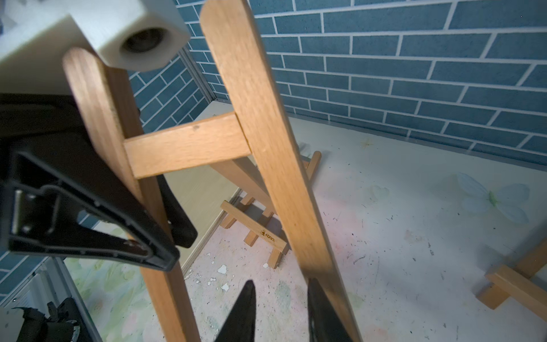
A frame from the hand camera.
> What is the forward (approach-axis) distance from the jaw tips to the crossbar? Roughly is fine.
2cm
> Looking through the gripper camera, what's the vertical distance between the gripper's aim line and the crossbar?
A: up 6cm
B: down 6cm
A
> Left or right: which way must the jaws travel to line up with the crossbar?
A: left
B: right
A
